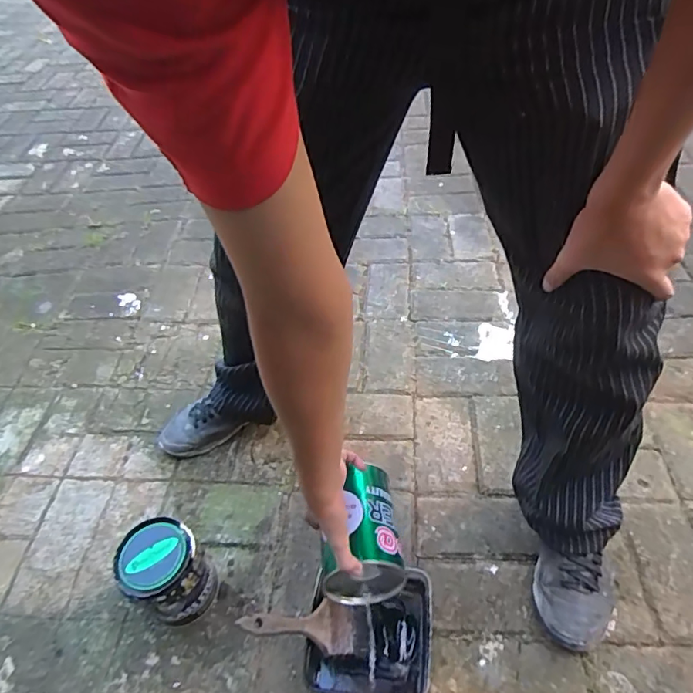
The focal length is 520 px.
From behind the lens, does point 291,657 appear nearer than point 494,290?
Yes

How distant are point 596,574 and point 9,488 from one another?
97.6 cm

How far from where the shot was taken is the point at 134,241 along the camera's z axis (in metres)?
1.49

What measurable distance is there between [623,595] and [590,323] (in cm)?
47.6

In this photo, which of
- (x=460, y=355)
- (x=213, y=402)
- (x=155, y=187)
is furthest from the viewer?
(x=155, y=187)

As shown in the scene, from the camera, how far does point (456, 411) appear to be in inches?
39.29

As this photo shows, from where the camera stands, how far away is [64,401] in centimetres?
108.3

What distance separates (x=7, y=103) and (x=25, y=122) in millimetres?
268

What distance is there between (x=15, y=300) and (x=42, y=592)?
817mm

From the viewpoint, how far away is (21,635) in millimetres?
763

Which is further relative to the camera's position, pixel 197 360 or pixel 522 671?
pixel 197 360

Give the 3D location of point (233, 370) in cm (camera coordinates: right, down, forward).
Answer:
(-18.9, 4.1, 86.8)

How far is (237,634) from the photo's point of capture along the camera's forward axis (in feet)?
2.42

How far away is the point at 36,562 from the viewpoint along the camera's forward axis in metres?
0.84

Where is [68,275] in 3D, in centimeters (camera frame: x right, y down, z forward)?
(-74.9, -19.0, 139.4)

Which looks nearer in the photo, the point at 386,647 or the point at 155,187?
the point at 386,647

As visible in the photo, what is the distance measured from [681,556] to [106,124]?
225.4 centimetres

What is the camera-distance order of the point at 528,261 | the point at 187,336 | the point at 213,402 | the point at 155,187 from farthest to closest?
the point at 155,187
the point at 187,336
the point at 213,402
the point at 528,261

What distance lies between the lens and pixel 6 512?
902 millimetres

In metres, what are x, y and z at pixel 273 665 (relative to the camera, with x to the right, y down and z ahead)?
(-0.100, 0.436, 0.708)

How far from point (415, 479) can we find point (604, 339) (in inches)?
19.15

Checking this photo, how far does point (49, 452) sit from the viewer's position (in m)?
0.99

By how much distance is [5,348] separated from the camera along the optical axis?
1202 millimetres
